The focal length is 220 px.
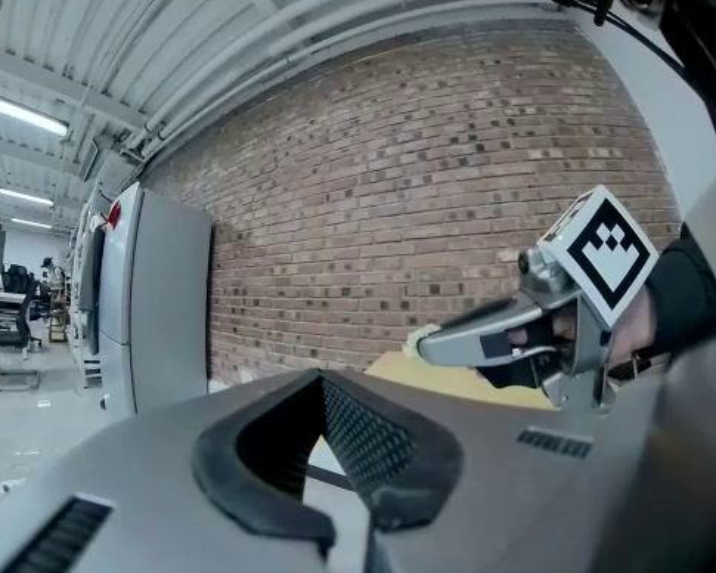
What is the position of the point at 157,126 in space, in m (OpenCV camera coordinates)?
(-1.908, -1.558, 1.304)

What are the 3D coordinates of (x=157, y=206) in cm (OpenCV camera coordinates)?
(-109.6, -43.3, 88.0)

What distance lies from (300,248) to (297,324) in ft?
1.278

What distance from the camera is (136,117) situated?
1.266 metres

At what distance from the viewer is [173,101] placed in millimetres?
1071

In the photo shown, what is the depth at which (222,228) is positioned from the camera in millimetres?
1322

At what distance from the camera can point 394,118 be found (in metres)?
0.967

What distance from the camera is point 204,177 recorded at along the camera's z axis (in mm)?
1442

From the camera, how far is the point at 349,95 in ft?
3.446

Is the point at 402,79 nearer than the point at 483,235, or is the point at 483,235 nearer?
the point at 483,235

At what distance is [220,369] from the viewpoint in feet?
4.185

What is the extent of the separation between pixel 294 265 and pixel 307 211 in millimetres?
291

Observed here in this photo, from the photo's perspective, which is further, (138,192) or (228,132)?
(228,132)

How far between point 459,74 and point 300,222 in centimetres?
119.0

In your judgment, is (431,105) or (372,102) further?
(372,102)

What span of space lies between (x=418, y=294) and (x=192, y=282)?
1.286 m

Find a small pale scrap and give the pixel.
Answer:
(417, 335)

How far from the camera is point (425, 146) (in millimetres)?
923
